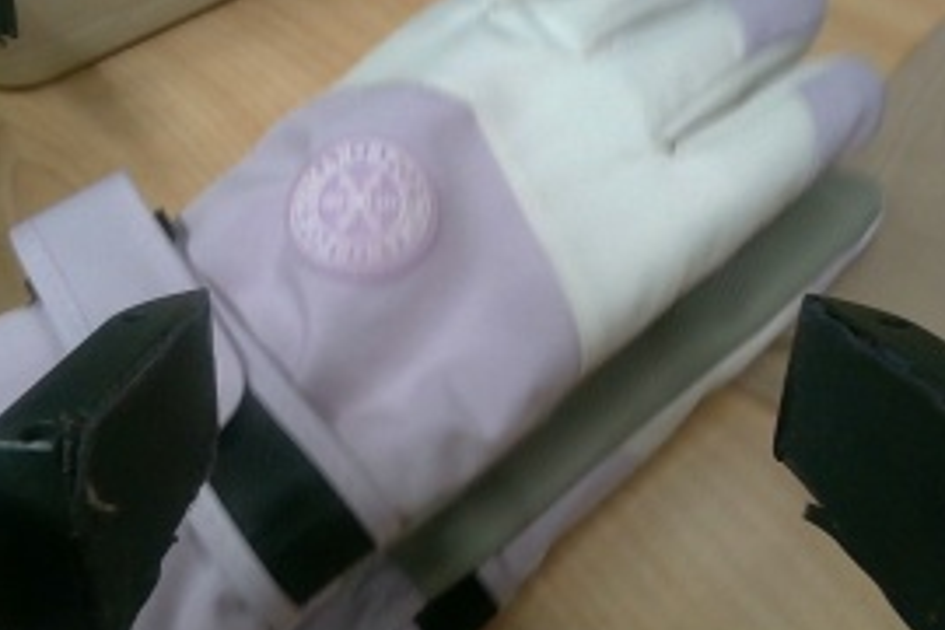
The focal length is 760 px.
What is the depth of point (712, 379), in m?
0.17
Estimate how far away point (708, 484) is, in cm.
17.8
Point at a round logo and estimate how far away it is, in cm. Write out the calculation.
Location: (365, 208)
Opposite edges: (292, 208), (435, 208)
Size in the image = 435 − 292 = 143 px
Real size ≈ 2.8 cm
Depth = focal length × real size / size in the image = 760 × 2.8 / 143 = 14.9 cm
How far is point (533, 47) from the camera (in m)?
0.17
